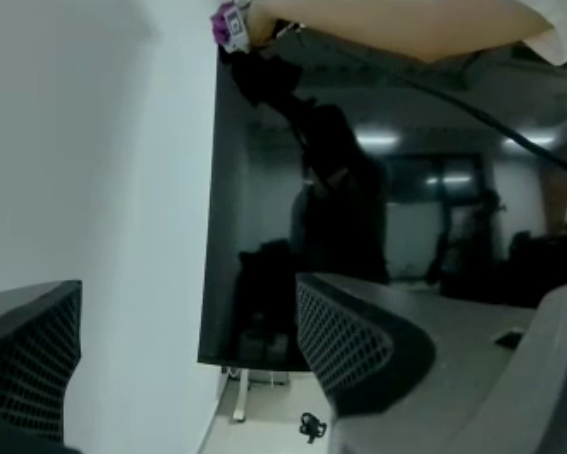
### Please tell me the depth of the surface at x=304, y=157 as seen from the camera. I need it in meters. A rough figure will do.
Roughly 0.46 meters.

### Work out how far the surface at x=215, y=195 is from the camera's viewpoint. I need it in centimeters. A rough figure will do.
It's about 44 centimeters away.

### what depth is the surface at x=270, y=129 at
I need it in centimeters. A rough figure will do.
Roughly 46 centimeters.

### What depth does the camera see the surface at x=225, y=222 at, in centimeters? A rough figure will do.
I'd estimate 44 centimeters.

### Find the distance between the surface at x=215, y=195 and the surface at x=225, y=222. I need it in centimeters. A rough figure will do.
Just about 5 centimeters.

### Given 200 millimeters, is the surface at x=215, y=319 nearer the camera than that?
no

